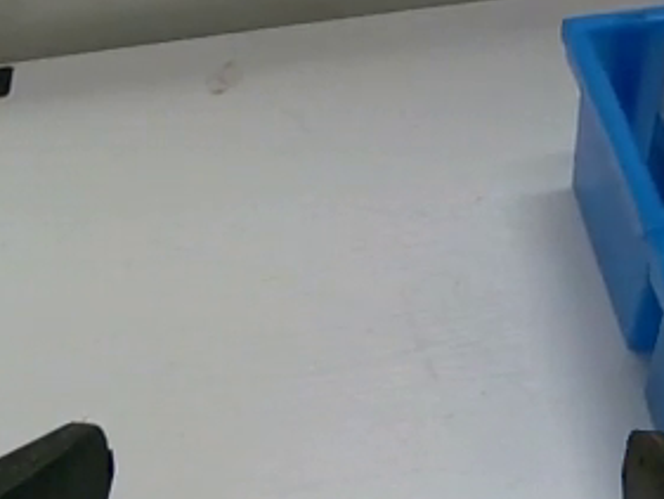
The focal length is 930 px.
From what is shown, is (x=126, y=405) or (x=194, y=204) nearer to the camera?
(x=126, y=405)

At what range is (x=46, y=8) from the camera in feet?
2.292

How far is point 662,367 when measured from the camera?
16.65 inches

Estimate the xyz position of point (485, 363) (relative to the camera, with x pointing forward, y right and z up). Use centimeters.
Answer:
(48.7, 8.2, -6.0)

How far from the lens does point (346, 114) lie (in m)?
0.629

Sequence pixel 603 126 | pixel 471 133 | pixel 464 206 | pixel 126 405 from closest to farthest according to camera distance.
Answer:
pixel 603 126
pixel 126 405
pixel 464 206
pixel 471 133

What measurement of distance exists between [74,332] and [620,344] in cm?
30.3

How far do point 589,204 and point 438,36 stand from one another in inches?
8.24

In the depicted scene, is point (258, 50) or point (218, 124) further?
point (258, 50)

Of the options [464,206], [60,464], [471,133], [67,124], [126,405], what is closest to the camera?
[60,464]

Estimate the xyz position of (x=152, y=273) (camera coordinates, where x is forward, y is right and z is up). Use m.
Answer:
(0.555, -0.105, -0.015)

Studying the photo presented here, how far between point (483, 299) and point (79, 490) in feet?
1.296

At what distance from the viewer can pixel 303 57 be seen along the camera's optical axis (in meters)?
0.672

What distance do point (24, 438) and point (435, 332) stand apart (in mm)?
225

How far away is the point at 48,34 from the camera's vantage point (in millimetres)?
715

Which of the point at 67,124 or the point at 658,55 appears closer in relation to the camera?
the point at 658,55

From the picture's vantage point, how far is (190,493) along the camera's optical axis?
0.457 metres

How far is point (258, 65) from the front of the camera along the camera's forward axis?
673mm

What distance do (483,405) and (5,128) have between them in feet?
1.271

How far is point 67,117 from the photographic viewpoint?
2.157ft

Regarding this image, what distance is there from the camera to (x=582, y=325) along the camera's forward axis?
49.6 cm

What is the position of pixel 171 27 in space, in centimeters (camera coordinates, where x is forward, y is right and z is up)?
(71.5, -11.8, 16.3)

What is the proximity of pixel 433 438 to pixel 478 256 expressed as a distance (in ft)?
0.402
